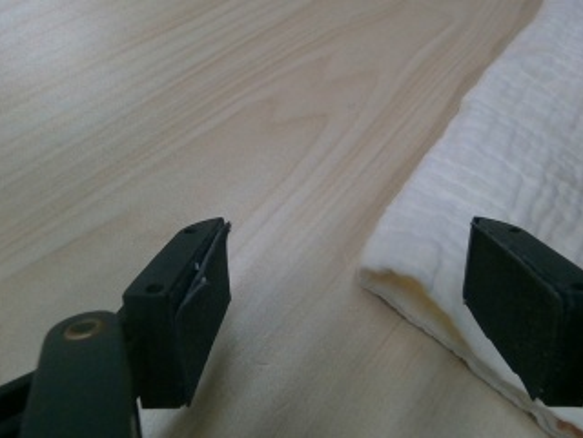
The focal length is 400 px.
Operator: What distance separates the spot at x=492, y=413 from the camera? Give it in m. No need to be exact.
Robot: 0.12
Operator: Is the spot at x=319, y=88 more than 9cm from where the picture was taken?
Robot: Yes
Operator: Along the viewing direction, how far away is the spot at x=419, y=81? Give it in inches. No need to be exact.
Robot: 7
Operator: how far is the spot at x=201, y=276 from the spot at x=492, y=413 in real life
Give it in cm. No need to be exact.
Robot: 10
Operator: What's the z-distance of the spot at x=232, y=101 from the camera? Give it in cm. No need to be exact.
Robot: 17
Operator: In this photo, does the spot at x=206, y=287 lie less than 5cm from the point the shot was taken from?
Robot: No
